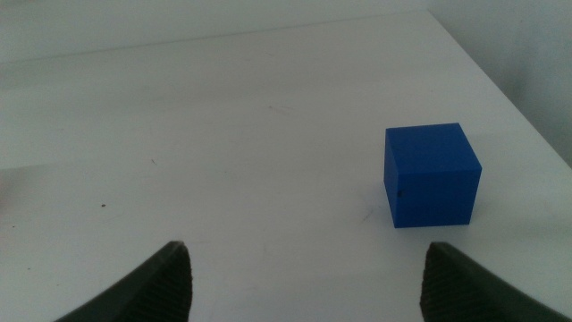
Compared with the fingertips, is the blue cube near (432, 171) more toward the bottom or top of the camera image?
Top.

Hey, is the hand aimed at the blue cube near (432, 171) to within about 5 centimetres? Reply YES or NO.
NO.

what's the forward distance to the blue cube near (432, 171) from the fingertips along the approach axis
13.3 centimetres.

